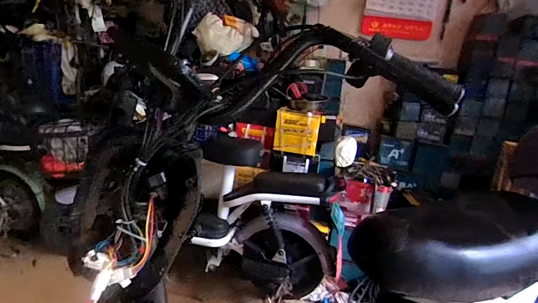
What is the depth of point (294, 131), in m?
1.374
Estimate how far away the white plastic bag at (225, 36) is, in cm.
162.9
